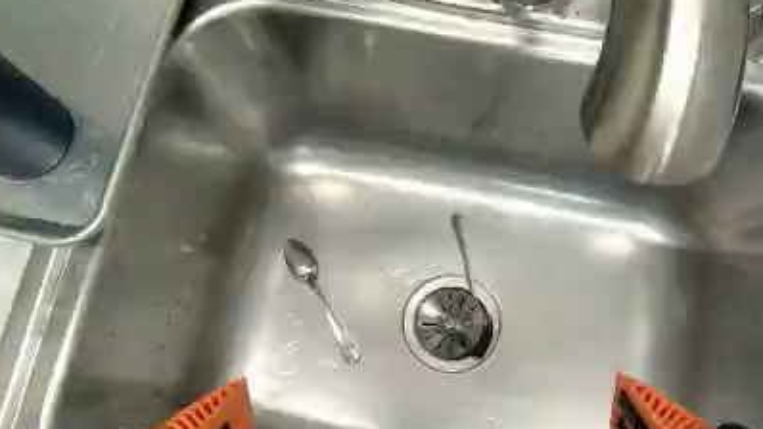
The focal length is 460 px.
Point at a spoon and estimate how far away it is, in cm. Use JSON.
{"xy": [301, 263], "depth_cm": 53.0}
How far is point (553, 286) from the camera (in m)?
0.53
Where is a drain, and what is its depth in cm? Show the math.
Pixel: (451, 320)
Opposite edges: (403, 323), (497, 323)
Span in pixels = 497 - 403 = 94 px
Physical span: about 11.0 cm
Depth = focal length * physical span / span in pixels = 460 * 11.0 / 94 = 53.8 cm
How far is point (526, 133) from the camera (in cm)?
45.5
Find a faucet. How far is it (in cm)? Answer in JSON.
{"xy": [660, 106], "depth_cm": 14.9}
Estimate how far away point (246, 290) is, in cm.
52.0
